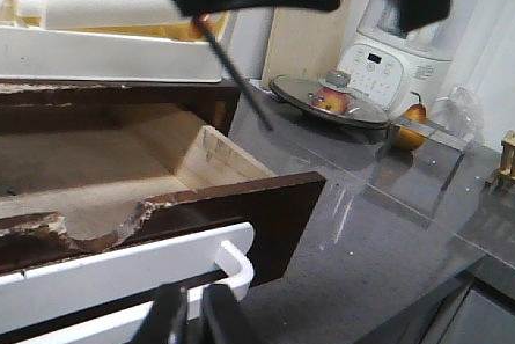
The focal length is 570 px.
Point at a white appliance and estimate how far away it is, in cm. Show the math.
Position in the image: (390, 64)
Opposite edges: (364, 12), (455, 49)
Span in pixels = sqrt((455 - 364)^2 + (49 - 12)^2) = 98 px
Physical span: about 19.9 cm
Depth = focal length * physical span / span in pixels = 570 * 19.9 / 98 = 115.7 cm
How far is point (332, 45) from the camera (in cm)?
123.0
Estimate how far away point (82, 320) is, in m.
0.255
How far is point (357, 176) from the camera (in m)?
0.882
